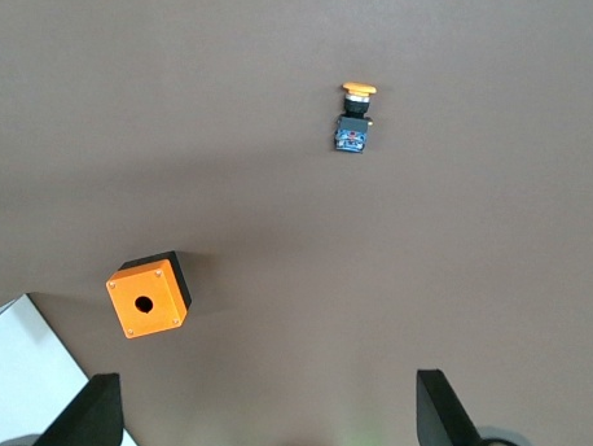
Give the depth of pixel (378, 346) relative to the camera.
Along the camera's viewing axis, pixel (378, 346) is 0.686 m out.
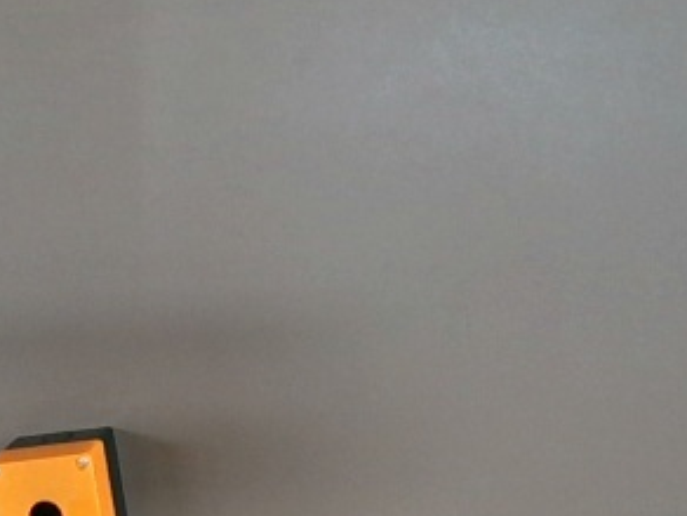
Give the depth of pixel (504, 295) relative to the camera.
Along the camera's viewing axis, pixel (504, 295) is 0.623 m out.
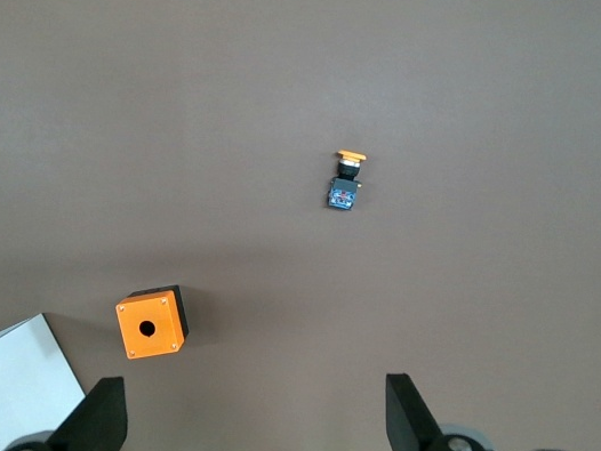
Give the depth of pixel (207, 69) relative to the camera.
Along the camera's viewing axis, pixel (207, 69) is 0.598 m out.
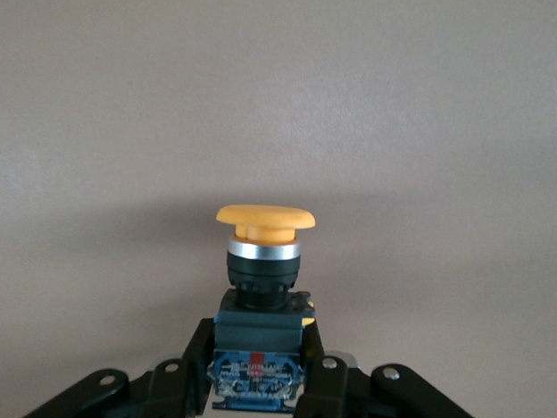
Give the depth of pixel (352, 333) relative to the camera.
Along the camera's viewing axis, pixel (352, 333) is 0.224 m out.
